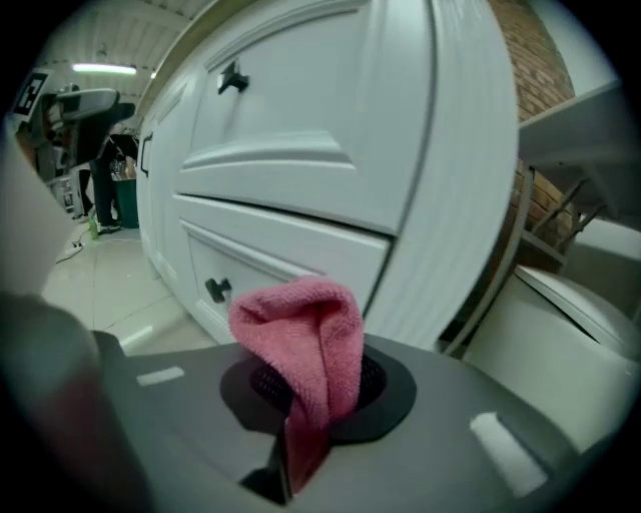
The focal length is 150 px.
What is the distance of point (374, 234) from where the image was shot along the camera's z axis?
0.079 m

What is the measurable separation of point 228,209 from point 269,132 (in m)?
0.070

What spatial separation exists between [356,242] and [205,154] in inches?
6.80

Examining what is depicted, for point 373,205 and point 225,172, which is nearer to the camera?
point 373,205

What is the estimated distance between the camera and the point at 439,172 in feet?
0.180

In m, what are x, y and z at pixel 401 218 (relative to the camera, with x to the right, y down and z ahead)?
(0.039, -0.018, 0.069)

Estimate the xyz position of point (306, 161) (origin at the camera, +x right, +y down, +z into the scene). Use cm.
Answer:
(-0.8, -5.3, 7.9)

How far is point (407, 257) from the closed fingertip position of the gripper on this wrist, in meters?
0.080

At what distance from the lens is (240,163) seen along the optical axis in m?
0.098

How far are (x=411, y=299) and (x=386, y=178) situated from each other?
0.067 m

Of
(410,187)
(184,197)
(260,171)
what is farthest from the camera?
(184,197)

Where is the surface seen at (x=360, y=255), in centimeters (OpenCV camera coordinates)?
(2.1, 0.1, 8.2)

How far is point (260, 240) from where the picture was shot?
10.9 centimetres

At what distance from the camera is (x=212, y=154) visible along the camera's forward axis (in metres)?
0.111

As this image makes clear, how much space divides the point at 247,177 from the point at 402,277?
4.82 inches

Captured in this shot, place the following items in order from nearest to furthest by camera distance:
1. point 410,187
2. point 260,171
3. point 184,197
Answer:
point 410,187
point 260,171
point 184,197

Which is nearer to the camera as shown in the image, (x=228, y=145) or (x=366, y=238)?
(x=366, y=238)

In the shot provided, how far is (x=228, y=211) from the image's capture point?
0.116 meters

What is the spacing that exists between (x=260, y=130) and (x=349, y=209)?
0.292 feet

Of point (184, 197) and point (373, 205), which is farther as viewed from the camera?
point (184, 197)

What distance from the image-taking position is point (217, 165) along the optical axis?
0.109 metres

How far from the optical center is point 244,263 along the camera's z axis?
13.1cm

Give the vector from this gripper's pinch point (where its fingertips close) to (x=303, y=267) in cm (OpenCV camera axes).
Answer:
(-0.5, -4.5, -0.6)

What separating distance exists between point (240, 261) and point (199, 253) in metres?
0.099

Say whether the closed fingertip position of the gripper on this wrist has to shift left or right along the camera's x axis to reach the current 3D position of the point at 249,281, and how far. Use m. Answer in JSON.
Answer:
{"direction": "left", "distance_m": 0.063}

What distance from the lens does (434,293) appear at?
0.072 metres

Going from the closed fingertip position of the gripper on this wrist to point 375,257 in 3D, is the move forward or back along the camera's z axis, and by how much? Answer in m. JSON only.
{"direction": "back", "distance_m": 0.028}
